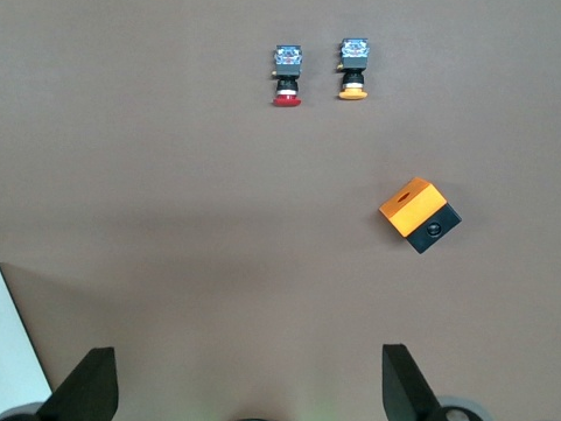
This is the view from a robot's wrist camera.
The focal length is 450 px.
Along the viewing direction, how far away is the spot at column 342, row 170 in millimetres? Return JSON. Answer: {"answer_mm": 653}
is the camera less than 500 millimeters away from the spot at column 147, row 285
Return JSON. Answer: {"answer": false}
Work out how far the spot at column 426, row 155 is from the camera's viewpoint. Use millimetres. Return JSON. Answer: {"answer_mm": 644}
